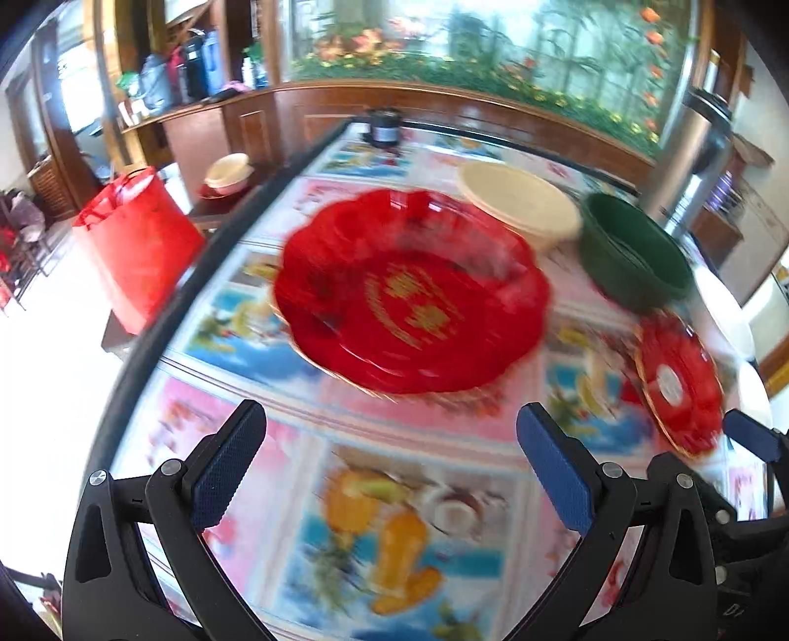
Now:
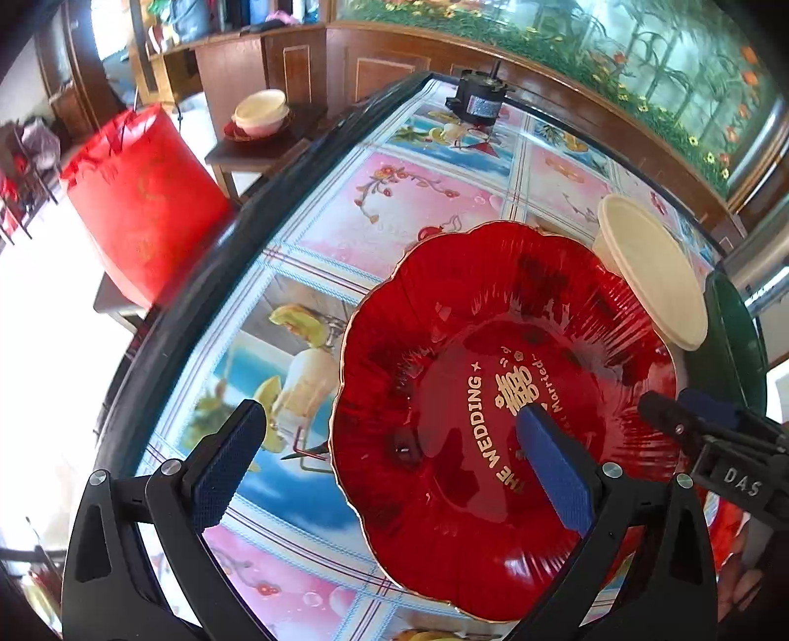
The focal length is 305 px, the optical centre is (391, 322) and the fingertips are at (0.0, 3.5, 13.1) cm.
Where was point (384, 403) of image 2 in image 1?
[311, 300]
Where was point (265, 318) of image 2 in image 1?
[241, 272]
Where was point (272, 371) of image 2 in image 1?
[248, 297]
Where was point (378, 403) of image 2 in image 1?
[307, 300]
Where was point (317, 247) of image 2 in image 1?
[271, 234]
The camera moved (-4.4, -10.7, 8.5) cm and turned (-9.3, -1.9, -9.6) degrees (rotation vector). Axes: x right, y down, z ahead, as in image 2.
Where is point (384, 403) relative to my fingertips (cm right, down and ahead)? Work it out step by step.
In image 1: (311, 300)
Lens distortion: small
With the camera's turn undone = (311, 300) rotated by (9.3, 1.9, 9.6) degrees = (329, 237)
Parallax in y = 237 - 403 = -166 px
Pixels from centre = 237 - 322 = -85 px
Depth = (focal length * move down - pixels from centre * move ahead) / parallax = (305 * (-10.7) - (-85) * 8.5) / (-166) = (-3263.5 - (-722.5)) / (-166) = -2541 / (-166) = 15.3 cm
Right of the camera = (x - centre x) * depth / focal length = (384 - 391) * 15.3 / 305 = -0.4 cm
Down from the camera = (y - centre y) * depth / focal length = (403 - 322) * 15.3 / 305 = 4.1 cm
From the fingertips = (right, down, depth) - fingertips = (-0.4, 4.1, 15.3) - (0.0, 3.5, 13.1) = (-0.4, 0.6, 2.2) cm
Between the fingers? no
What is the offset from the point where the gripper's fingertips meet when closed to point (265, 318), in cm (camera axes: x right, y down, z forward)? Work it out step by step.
In image 1: (241, 272)
Lens distortion: too large to triangulate
Estimated depth: about 16.6 cm
Right of the camera: about -7.3 cm
Down from the camera: about -0.3 cm
From the fingertips = (right, down, depth) - fingertips = (-7.3, -0.3, 16.6) - (0.0, 3.5, 13.1) = (-7.3, -3.8, 3.5) cm
Between the fingers? no
